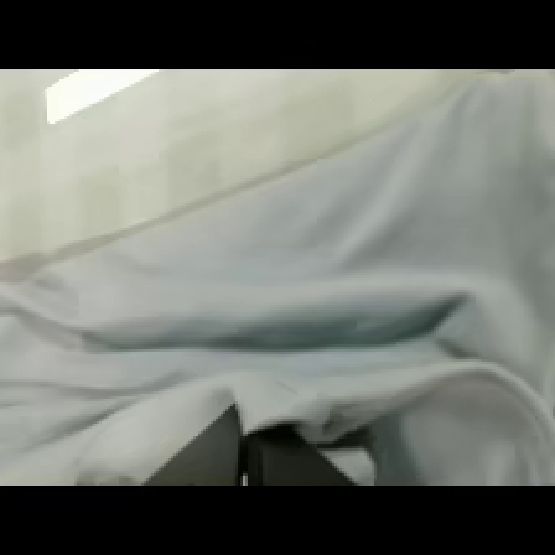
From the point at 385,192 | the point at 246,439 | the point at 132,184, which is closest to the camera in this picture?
the point at 246,439

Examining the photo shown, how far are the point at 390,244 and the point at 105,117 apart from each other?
20.8cm

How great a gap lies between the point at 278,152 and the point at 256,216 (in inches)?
1.34

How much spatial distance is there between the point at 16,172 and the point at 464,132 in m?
0.313

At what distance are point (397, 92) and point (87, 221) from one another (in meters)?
0.209

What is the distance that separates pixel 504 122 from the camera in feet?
0.738

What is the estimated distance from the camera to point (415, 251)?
0.243 m

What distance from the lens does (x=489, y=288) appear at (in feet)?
0.740

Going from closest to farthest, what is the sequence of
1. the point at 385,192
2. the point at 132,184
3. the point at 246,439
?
1. the point at 246,439
2. the point at 385,192
3. the point at 132,184

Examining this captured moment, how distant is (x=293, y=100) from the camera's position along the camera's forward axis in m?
0.280

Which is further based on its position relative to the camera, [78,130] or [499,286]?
[78,130]

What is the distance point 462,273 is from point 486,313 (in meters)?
0.019

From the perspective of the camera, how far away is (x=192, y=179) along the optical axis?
31.8 centimetres

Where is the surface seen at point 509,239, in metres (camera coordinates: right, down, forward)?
(0.106, -0.027, 0.224)

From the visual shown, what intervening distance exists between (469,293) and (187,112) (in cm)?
18.5

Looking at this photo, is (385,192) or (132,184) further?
(132,184)

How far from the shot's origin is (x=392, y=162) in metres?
0.248

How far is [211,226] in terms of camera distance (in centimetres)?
30.4

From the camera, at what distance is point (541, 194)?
0.715 feet

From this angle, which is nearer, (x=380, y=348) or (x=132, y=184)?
(x=380, y=348)

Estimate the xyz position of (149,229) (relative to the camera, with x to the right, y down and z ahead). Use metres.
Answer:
(-0.054, -0.047, 0.334)

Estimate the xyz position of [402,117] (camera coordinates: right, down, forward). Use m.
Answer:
(0.070, -0.083, 0.248)

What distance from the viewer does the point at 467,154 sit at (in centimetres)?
23.3
